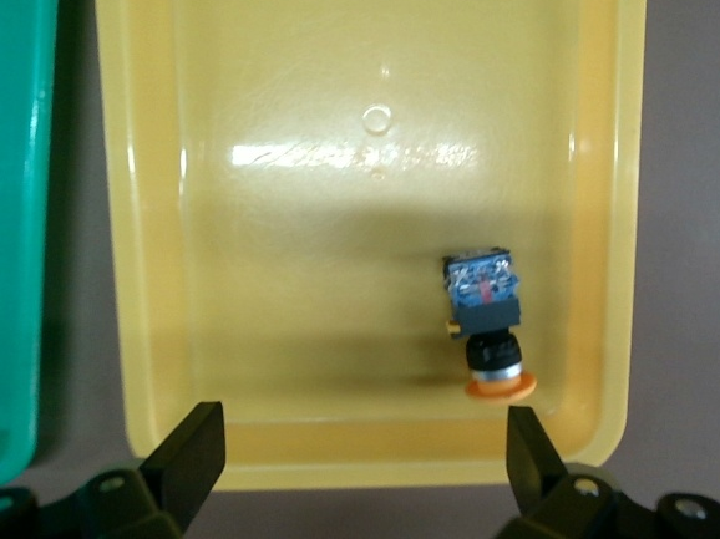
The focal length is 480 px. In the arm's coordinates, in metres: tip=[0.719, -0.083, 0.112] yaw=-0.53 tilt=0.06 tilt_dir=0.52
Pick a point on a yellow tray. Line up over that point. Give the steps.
Yellow tray: at (339, 115)
Going straight down, the gripper lands at: (375, 334)
Offset right in the picture ≈ -0.018 m
Offset up in the picture ≈ 0.122 m
Picture right, in the arm's axes = (cos(yaw), sin(yaw)) = (cos(-0.53), sin(-0.53)) = (0.863, -0.506)
Picture up, in the arm's axes = (-sin(yaw), cos(yaw)) = (0.506, 0.863)
Move = offset right × picture right + offset up × picture up = -0.018 × (0.863, -0.506) + 0.122 × (0.506, 0.863) = (0.046, 0.114) m
New position = tip + move = (0.719, -0.083) + (0.046, 0.114) = (0.765, 0.031) m
Length of the move = √(0.046² + 0.114²) = 0.123 m
Already lined up (within 0.02 m)? 0.123 ≥ 0.02, so no
